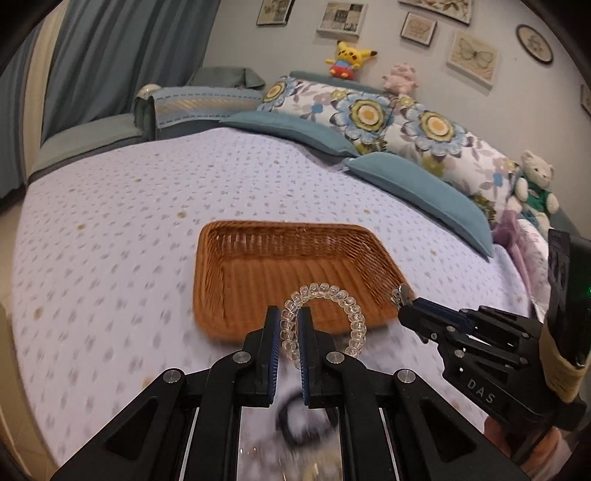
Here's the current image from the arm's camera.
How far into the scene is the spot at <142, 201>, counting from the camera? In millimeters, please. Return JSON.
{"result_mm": 417}
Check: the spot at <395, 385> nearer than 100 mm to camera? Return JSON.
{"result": true}
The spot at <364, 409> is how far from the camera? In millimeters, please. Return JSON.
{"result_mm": 50}
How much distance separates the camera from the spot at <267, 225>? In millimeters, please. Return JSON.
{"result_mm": 348}
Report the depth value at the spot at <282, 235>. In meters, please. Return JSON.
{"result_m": 0.362}
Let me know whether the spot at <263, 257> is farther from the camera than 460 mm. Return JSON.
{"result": false}
